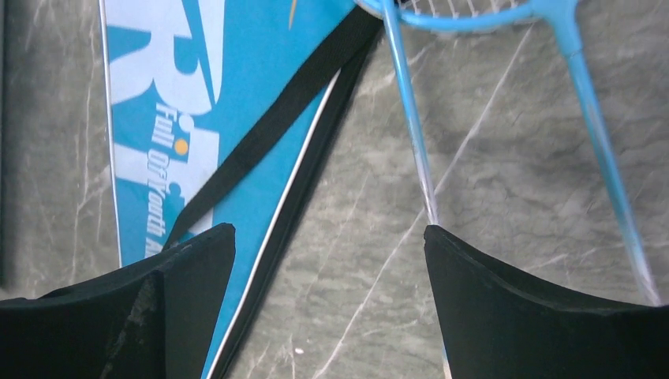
Of the two, the spot at pixel (x=40, y=197) and the racket shaft at pixel (x=412, y=127), the one nearest the camera is the racket shaft at pixel (x=412, y=127).
The z-distance from the camera to the black strap at pixel (x=268, y=142) is 0.233m.
As far as I can tell, the spot at pixel (x=523, y=185) is 0.199m from the camera.
The spot at pixel (x=476, y=350) lies at roughly 0.091m from the camera.
Given the spot at pixel (x=87, y=343) and the spot at pixel (x=450, y=208), the farther one from the lens is the spot at pixel (x=450, y=208).
Relative to the camera, the spot at pixel (x=273, y=254) sits at a depth of 0.262m.
The z-distance from the camera to the spot at pixel (x=634, y=207) is 0.183m.
The segment joining the black strap at pixel (x=268, y=142) and the racket shaft at pixel (x=412, y=127) has a length of 0.096m.
